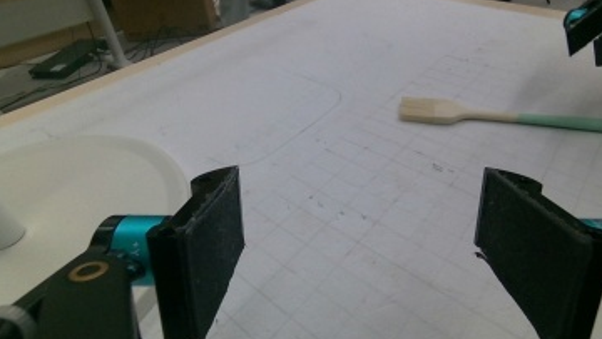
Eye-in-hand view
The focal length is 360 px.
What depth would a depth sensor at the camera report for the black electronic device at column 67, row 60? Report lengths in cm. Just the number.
194.0
